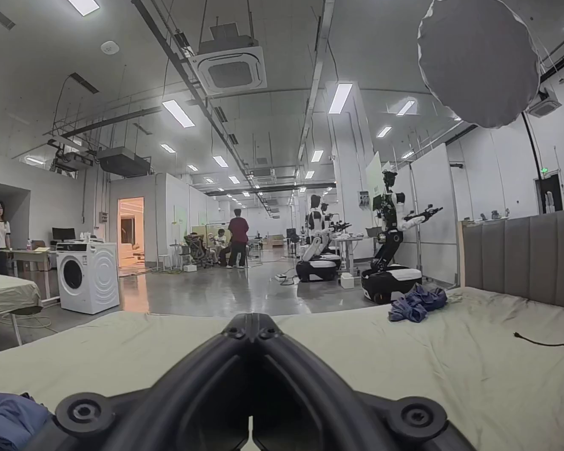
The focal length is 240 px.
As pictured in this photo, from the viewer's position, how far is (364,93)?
714.6 cm

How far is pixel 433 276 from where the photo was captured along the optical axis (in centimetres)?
307.5

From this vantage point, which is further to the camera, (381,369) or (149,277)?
(149,277)

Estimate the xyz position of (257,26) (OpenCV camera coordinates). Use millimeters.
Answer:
(-401, -4393, 4136)

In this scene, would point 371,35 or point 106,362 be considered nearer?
point 106,362

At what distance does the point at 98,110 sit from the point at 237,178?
561.5 cm

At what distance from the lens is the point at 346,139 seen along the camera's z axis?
22.155 ft

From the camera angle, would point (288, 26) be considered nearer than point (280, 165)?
Yes

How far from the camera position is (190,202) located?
8.17 meters

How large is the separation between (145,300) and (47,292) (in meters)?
1.49

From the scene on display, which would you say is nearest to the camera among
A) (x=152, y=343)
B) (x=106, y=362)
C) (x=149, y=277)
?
(x=106, y=362)

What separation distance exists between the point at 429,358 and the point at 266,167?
9062 mm

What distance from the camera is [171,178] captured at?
24.559ft

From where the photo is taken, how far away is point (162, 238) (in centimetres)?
707.4

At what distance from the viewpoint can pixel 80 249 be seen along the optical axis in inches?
82.34

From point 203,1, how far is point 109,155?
4.89 metres

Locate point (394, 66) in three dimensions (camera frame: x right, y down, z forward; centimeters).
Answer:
(343.2, -453.9, 561.5)

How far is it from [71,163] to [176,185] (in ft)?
12.19

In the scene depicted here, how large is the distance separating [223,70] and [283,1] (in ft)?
7.90

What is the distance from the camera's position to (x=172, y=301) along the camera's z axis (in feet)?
10.84

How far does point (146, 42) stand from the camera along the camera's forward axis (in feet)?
12.24

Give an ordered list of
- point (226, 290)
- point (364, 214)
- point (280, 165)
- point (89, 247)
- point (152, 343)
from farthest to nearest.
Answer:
point (280, 165) > point (364, 214) > point (226, 290) > point (89, 247) > point (152, 343)

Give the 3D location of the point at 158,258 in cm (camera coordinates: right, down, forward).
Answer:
(-389.7, 110.3, 696.4)
